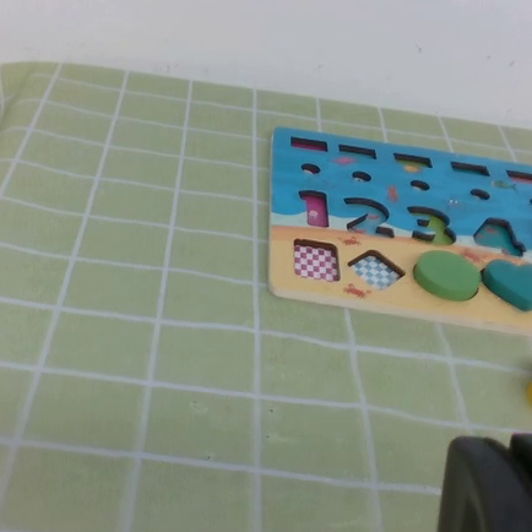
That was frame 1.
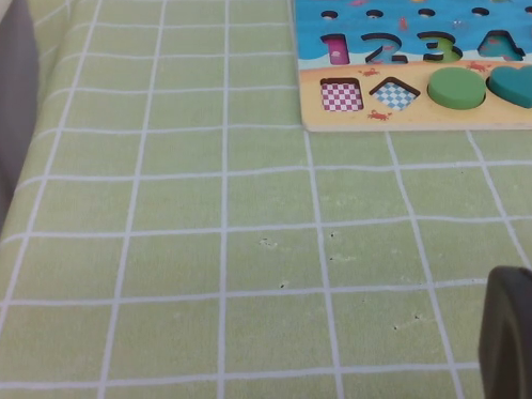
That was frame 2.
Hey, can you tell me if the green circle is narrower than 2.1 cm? Nope.
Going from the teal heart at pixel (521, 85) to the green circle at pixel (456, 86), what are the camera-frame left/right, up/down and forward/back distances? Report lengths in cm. Left by 3.9 cm, then down by 0.1 cm, then back by 0.2 cm.
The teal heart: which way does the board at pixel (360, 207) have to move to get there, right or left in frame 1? Right.
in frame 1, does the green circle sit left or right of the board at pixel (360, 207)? Right.
